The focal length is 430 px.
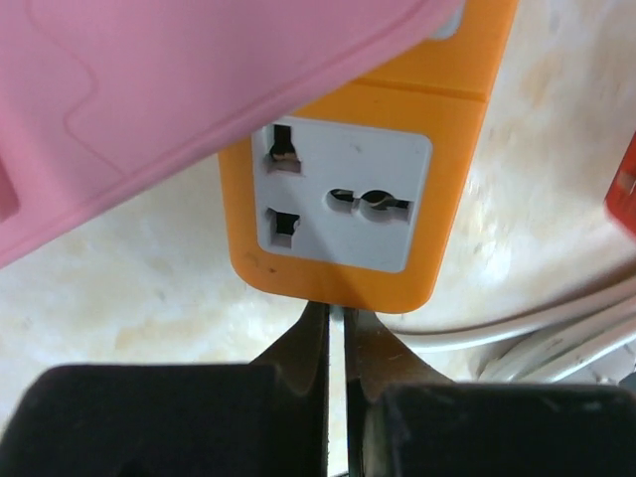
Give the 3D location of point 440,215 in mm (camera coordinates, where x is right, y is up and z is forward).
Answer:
(24, 5, 84)

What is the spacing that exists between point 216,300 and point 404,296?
0.077 meters

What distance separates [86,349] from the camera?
0.157 meters

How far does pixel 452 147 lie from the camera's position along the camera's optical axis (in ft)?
0.244

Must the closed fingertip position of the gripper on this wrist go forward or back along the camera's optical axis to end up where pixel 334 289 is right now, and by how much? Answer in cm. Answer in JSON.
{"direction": "back", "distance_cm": 4.8}

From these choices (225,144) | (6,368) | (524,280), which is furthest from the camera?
(524,280)

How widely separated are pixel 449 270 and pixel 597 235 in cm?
6.3

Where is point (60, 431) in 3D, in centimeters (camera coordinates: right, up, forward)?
(-1.9, -1.4, 3.3)

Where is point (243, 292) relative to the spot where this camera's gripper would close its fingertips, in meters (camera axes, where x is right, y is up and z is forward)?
(-0.034, 0.000, 0.003)

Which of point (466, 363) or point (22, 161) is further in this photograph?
point (466, 363)

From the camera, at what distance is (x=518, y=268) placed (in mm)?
170

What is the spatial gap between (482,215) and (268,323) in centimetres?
8.8

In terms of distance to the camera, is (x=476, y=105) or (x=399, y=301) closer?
(x=476, y=105)

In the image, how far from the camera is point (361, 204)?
0.285 ft

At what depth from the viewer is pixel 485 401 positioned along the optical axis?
0.033 metres

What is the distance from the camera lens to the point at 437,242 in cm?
8.9

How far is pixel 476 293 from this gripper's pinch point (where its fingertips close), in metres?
0.064

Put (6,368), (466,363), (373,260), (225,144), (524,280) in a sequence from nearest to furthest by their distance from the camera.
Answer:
(225,144) < (373,260) < (6,368) < (524,280) < (466,363)

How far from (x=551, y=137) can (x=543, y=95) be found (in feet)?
0.052

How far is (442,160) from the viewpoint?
7.6 centimetres

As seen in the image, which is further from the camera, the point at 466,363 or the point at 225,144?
the point at 466,363

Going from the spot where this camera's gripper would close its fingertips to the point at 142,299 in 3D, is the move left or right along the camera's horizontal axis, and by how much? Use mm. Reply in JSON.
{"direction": "left", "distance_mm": 66}

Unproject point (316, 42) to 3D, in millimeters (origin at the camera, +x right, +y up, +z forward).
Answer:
(0, 23, 49)

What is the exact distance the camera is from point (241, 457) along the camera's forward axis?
0.102 ft

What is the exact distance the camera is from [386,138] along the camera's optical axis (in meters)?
0.075
